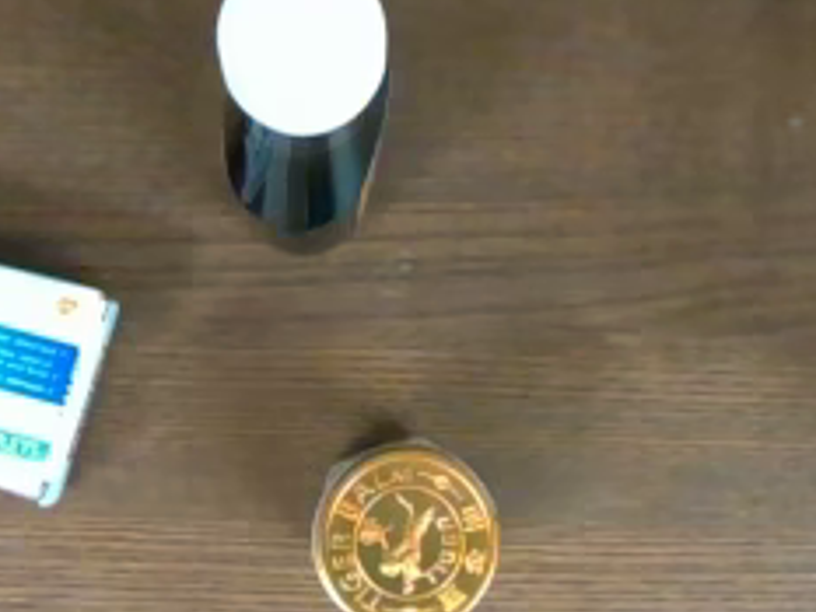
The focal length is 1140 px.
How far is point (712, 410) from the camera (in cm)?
30.4
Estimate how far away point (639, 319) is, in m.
0.308
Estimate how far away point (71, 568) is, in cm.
28.5
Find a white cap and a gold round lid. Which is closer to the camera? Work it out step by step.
White cap: pixel (302, 15), depth ~ 20.1 cm
Gold round lid: pixel (404, 547), depth ~ 24.2 cm
Comparison: 20.1 < 24.2
Answer: white cap
